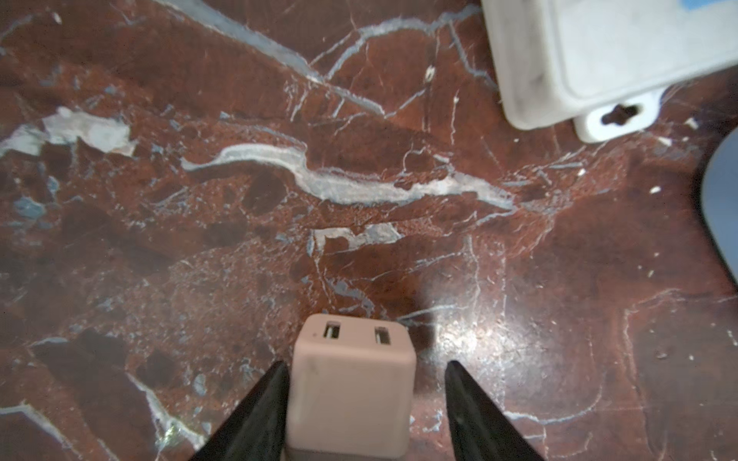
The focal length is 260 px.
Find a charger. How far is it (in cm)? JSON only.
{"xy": [352, 380], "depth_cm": 7.4}
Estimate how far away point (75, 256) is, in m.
0.101
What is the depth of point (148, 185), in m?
0.098
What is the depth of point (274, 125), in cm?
9.6
